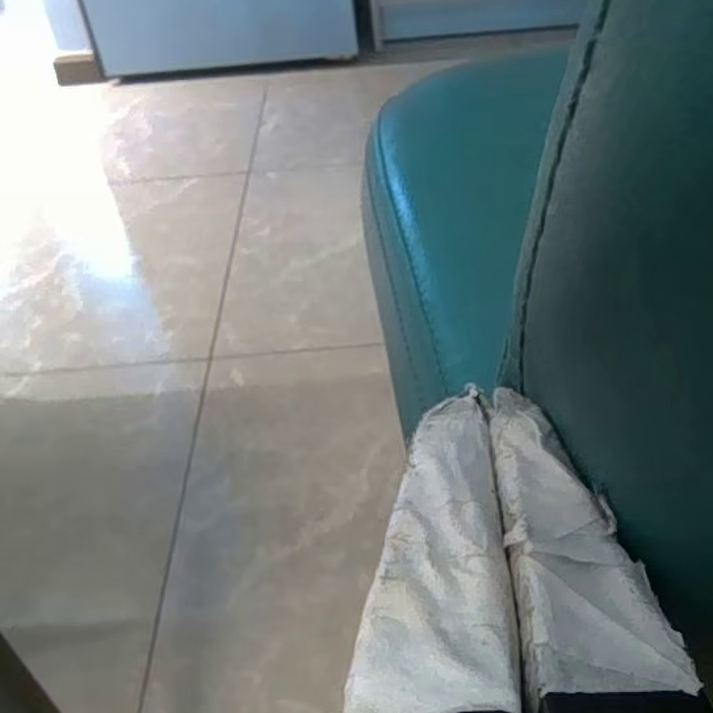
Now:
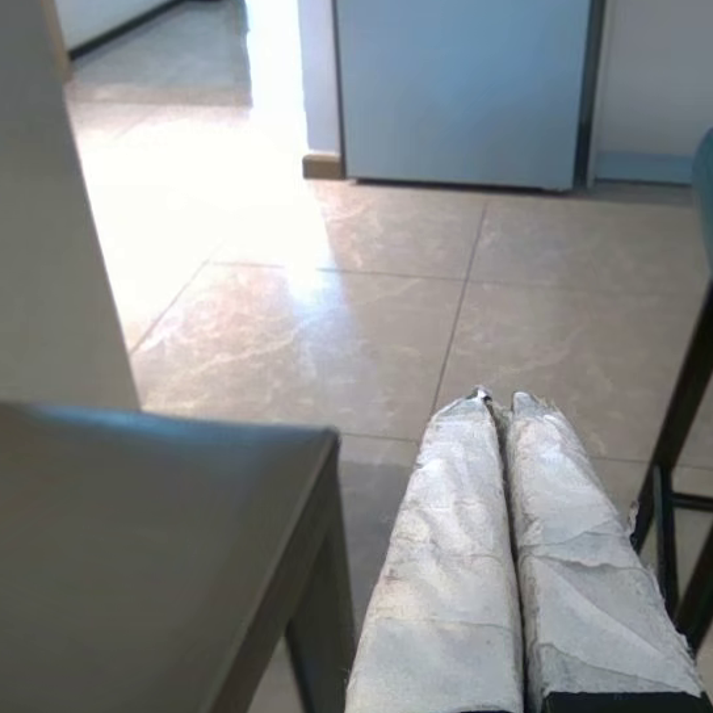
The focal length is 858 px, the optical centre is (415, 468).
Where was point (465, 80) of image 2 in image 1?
out of view
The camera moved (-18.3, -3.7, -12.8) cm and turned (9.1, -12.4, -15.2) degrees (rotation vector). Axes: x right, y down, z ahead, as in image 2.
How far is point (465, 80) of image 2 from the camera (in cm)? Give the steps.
In image 1: out of view, so can't triangulate
Estimated depth ≈ 214.8 cm
